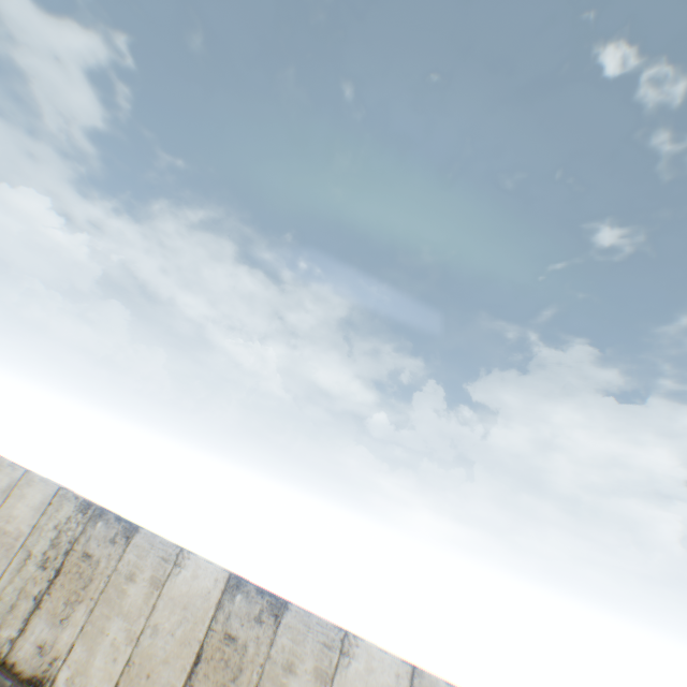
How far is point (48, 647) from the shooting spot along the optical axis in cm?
669

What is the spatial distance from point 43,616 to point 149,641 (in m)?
2.48

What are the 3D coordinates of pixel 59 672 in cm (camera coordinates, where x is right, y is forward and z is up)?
(-534, 646, -619)

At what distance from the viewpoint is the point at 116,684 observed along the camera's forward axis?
20.5 feet

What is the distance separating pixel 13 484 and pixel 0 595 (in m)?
2.38

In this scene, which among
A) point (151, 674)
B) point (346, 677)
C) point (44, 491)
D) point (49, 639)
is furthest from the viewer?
point (44, 491)

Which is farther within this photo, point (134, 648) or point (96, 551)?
point (96, 551)

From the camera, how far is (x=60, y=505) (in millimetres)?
8047

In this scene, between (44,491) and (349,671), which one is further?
(44,491)

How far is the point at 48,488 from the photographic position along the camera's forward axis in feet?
27.2

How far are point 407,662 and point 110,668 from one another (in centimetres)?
548

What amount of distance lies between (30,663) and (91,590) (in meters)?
1.44

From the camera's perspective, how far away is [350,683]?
576 centimetres

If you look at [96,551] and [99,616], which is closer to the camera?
[99,616]

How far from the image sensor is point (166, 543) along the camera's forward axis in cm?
727

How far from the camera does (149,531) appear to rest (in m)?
7.47

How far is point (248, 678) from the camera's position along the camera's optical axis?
599 cm

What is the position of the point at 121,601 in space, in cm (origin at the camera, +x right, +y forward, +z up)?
(-444, 688, -517)

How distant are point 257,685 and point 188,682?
128 centimetres

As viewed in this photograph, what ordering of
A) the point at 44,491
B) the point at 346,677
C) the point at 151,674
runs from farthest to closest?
the point at 44,491
the point at 151,674
the point at 346,677

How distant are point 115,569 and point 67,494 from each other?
234 cm

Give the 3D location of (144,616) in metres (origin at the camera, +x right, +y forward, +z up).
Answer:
(-3.88, 6.69, -5.32)

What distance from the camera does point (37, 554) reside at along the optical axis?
759cm
